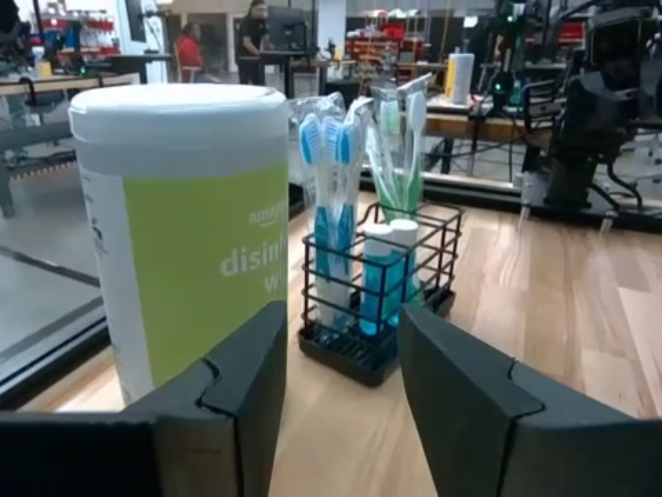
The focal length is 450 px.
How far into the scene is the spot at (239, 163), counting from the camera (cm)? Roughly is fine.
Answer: 20 centimetres
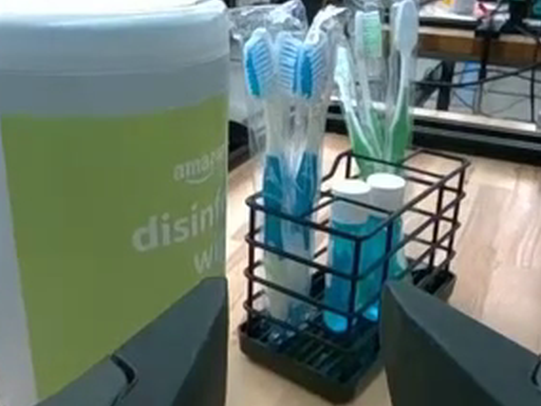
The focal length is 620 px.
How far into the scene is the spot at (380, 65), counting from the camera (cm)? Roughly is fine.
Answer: 40 centimetres
